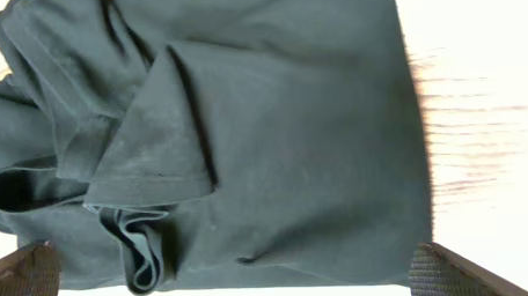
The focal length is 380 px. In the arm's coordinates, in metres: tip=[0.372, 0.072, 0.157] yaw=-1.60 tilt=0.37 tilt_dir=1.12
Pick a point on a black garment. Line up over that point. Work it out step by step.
Black garment: pixel (195, 133)
Going straight down, the gripper lands at: (317, 116)
Gap right in the image ~ -0.077 m
Gap up in the image ~ -0.015 m
Image right, in the arm's axes = (cos(yaw), sin(yaw)) = (cos(-1.60), sin(-1.60)) = (-0.029, -1.000)
Image up, in the arm's axes = (-sin(yaw), cos(yaw)) = (1.000, -0.029)
Move = gap right * image right + gap up * image up = -0.077 * (-0.029, -1.000) + (-0.015) * (1.000, -0.029) = (-0.013, 0.077) m
New position = tip + move = (0.372, 0.072) + (-0.013, 0.077) = (0.359, 0.149) m
Length of the move = sqrt((-0.013)**2 + 0.077**2) = 0.078 m
Lined up already (within 0.02 m)? 0.078 >= 0.02, so no
